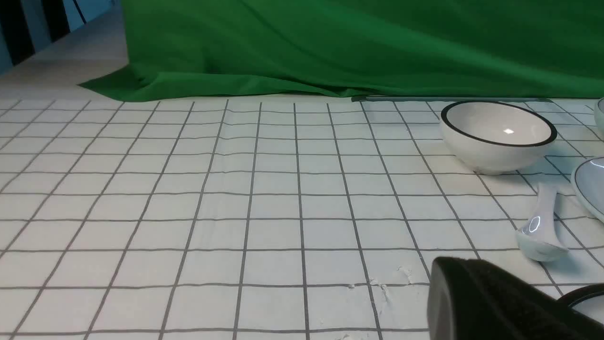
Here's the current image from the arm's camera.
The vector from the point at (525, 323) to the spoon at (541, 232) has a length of 333 mm.
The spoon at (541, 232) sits 375 mm from the camera.
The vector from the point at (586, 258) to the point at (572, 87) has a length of 399 mm.
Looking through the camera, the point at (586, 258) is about 353 mm away.
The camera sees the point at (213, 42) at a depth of 627 mm.
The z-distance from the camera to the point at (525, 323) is 86 mm.
